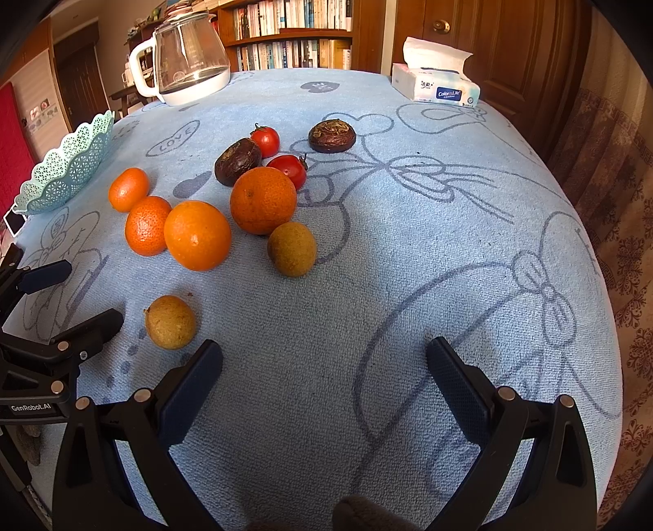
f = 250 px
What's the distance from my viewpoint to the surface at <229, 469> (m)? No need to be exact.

0.07

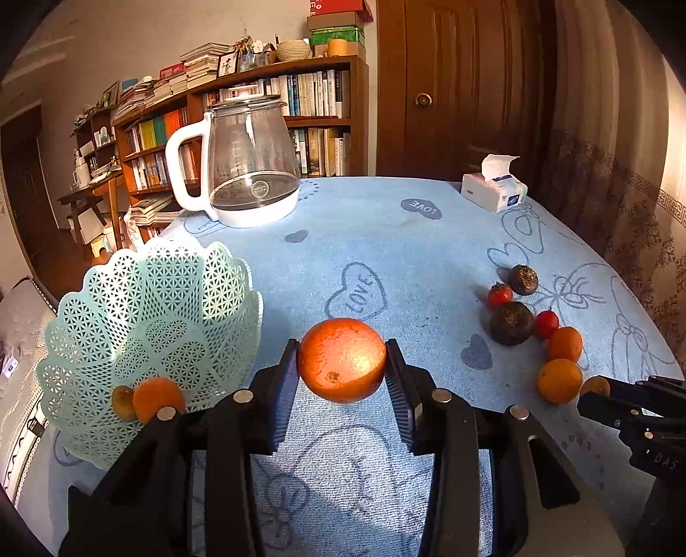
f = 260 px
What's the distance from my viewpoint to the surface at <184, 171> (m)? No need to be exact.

1.26

